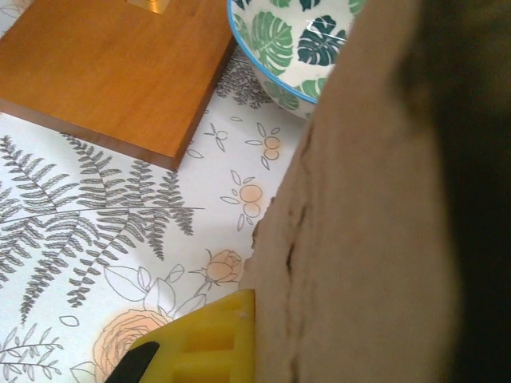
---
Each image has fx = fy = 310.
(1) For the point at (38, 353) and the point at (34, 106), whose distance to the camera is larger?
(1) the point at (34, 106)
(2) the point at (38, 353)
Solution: 1
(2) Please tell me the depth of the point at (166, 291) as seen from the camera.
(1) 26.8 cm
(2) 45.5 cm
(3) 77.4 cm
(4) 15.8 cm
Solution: 4
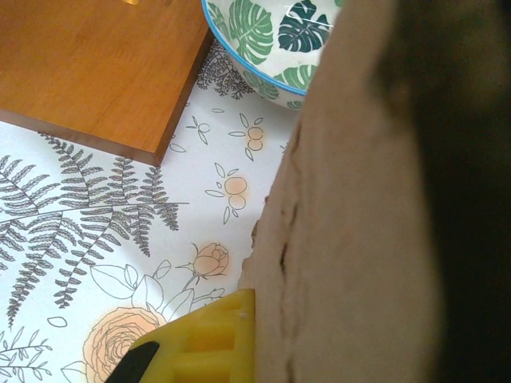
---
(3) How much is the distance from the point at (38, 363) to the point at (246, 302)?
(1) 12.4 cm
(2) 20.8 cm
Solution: 1
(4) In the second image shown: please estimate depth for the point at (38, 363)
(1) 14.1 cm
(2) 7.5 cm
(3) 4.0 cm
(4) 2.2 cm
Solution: 1
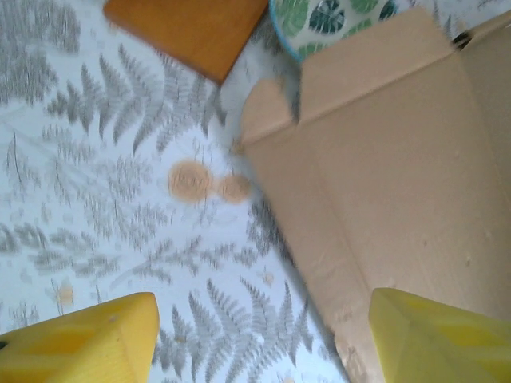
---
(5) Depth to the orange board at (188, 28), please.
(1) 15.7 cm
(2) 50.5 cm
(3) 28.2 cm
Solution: 3
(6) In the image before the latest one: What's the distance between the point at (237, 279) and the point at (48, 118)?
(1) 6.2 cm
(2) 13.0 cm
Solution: 2
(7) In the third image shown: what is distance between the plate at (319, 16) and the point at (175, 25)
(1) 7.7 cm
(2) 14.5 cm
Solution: 2
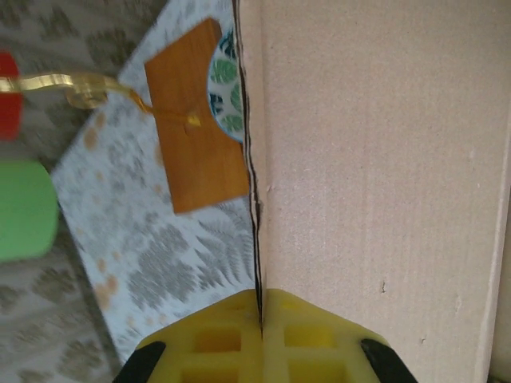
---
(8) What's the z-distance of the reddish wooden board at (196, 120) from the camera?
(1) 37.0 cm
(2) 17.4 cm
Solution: 1
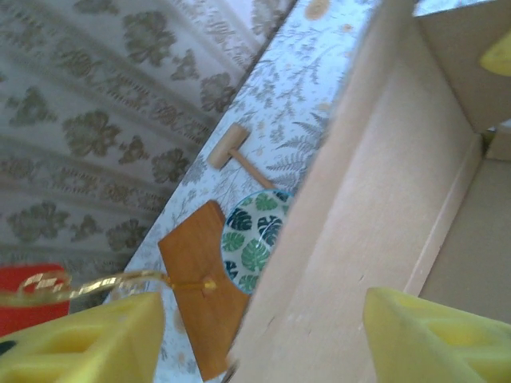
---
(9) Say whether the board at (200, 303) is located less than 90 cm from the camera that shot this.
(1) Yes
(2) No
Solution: 1
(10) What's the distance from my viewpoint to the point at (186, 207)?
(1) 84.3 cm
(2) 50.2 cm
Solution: 2
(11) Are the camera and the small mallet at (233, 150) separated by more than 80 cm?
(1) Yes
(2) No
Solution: 2
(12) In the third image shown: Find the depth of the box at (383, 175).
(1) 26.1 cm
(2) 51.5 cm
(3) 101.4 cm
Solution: 1
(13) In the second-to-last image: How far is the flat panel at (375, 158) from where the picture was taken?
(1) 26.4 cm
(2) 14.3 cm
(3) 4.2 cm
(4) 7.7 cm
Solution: 2
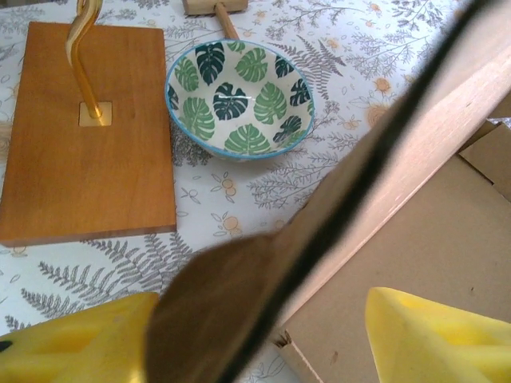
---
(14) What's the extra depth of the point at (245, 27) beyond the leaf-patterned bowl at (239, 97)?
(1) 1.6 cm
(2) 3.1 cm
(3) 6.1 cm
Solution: 3
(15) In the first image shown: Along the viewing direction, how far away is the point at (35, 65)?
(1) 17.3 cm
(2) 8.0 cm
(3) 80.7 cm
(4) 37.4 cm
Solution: 1
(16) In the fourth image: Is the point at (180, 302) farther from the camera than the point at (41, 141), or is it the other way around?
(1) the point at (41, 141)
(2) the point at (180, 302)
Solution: 1
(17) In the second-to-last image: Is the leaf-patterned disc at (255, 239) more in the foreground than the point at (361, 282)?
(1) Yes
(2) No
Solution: 2
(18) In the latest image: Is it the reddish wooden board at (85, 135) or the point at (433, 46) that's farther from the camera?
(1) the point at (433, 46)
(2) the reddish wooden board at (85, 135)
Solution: 1
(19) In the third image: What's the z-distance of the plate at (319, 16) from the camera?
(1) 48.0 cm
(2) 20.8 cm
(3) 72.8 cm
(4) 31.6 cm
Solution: 4
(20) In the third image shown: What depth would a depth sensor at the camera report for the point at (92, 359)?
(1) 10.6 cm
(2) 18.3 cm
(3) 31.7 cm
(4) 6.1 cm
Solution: 4
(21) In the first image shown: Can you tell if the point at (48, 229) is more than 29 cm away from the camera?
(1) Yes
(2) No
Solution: 2
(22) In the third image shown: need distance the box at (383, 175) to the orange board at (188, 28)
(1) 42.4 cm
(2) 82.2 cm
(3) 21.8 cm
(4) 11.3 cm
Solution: 3
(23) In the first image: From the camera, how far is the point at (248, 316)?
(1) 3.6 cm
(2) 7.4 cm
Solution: 2
